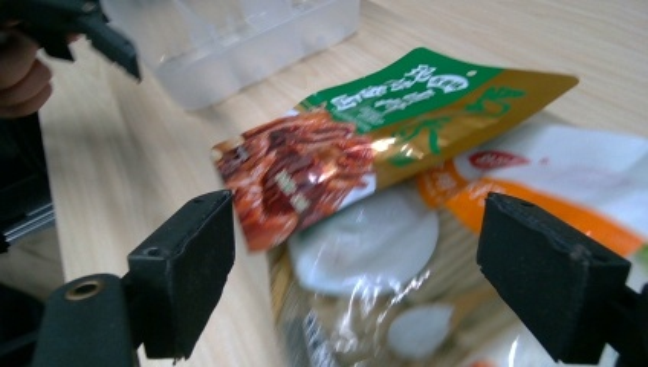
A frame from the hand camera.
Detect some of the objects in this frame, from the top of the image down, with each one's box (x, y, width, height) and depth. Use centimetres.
clear plastic container: [102, 0, 257, 110]; 38.8 cm
green and gold snack packet: [212, 47, 366, 204]; 21.8 cm
orange and white packet: [416, 115, 232, 142]; 14.9 cm

